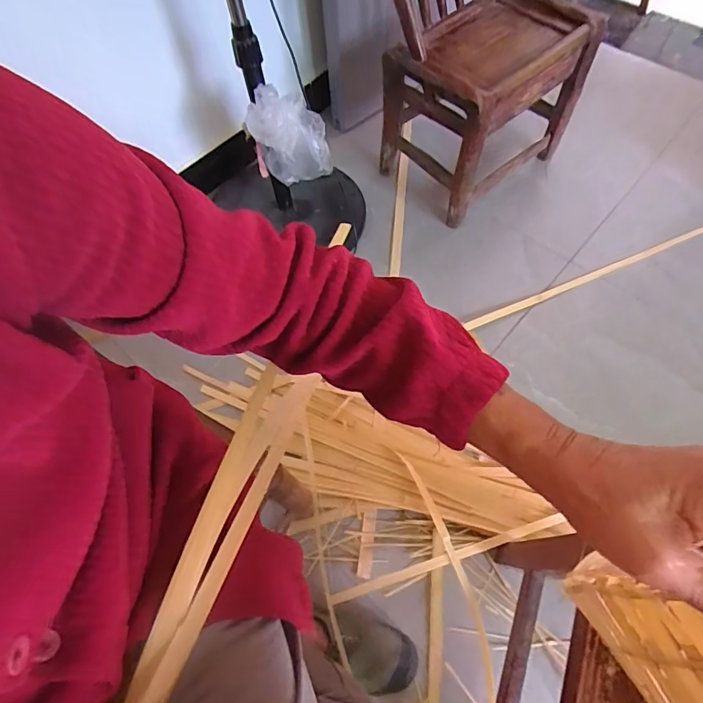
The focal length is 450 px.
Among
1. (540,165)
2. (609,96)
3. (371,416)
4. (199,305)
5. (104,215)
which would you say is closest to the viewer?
(104,215)

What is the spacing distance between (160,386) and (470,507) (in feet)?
1.796

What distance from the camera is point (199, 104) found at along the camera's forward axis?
101.4 cm

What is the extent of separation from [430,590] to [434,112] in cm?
89.3

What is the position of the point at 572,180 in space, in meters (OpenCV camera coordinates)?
(0.521, -0.404, 1.060)

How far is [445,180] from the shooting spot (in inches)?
41.69

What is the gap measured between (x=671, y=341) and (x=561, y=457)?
0.856 m

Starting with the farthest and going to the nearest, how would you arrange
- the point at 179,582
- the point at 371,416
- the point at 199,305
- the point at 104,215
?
the point at 371,416, the point at 179,582, the point at 199,305, the point at 104,215

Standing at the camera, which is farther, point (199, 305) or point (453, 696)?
point (453, 696)

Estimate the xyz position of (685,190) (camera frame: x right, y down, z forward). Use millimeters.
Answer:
(801, -387, 1080)

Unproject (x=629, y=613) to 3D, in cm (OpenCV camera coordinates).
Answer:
(19.1, 18.0, 30.9)

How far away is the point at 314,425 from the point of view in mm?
847

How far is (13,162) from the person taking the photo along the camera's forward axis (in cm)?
16.3

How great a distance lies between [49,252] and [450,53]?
96.8 cm

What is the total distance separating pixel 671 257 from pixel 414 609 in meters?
0.889

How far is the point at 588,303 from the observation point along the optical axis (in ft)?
3.059

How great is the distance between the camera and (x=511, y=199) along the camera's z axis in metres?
1.090

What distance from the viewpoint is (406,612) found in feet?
2.326

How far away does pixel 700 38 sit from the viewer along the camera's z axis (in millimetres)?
1345

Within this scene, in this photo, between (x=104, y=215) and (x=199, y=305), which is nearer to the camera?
(x=104, y=215)

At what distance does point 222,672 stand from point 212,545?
0.073m

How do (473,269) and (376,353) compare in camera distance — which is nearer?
(376,353)

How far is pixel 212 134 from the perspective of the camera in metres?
1.069
